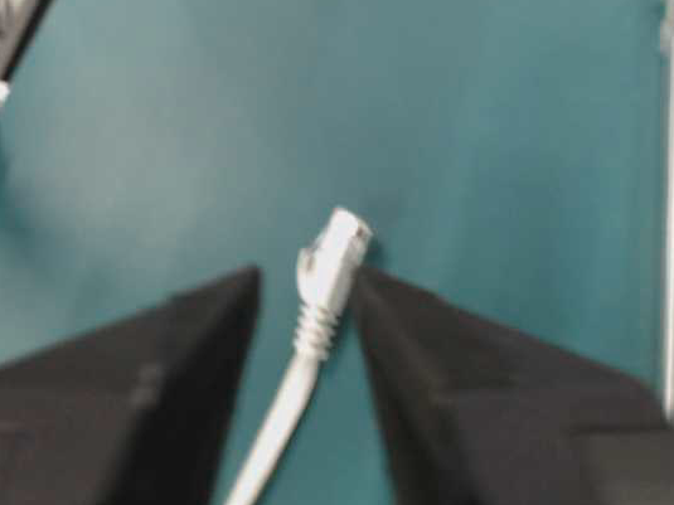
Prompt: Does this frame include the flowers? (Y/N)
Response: N

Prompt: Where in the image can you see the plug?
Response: (330, 255)

